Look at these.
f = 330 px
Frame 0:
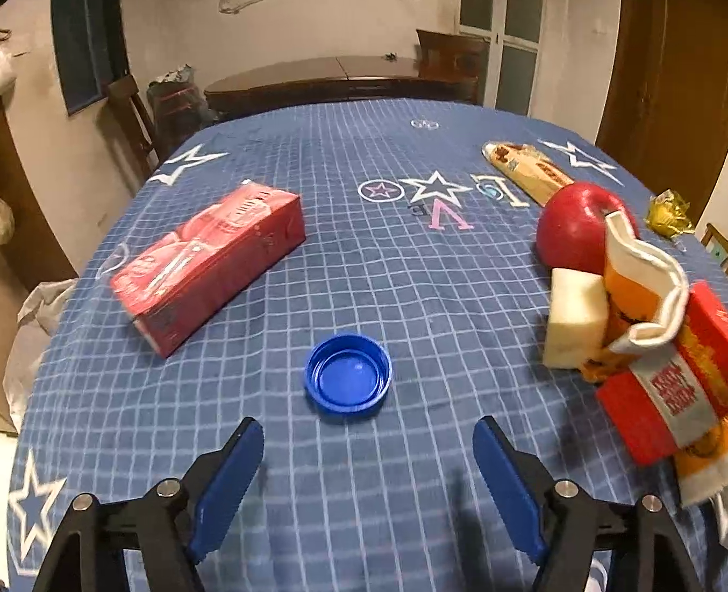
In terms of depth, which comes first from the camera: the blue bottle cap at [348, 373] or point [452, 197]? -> Closer: the blue bottle cap at [348, 373]
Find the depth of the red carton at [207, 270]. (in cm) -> Roughly 17.3 centimeters.
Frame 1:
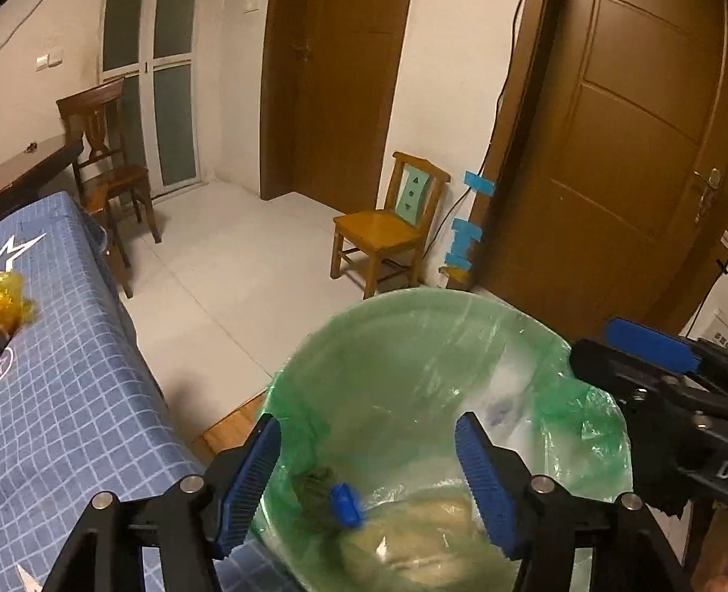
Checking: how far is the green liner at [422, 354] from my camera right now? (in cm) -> Somewhere near 20.8 centimeters.
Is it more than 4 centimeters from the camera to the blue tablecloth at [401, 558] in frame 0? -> yes
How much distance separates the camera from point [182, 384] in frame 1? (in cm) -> Estimated at 88.2 centimeters.
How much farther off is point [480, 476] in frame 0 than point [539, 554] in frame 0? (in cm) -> Around 7.2 centimeters deeper.
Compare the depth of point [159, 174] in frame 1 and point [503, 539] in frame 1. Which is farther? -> Point [159, 174] in frame 1 is the more distant one.
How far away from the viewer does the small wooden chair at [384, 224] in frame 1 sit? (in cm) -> It's about 119.1 centimeters away.
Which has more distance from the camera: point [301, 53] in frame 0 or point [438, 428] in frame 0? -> I think point [301, 53] in frame 0.
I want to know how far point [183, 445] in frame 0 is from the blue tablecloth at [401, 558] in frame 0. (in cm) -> 11.2 centimeters or so.
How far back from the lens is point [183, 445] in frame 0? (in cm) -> About 13.0 centimeters from the camera.
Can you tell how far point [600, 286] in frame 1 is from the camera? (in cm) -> That's 105.9 centimeters.
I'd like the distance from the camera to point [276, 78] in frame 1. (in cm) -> Looks like 147.2 centimeters.
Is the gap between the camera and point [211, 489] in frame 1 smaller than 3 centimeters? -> no
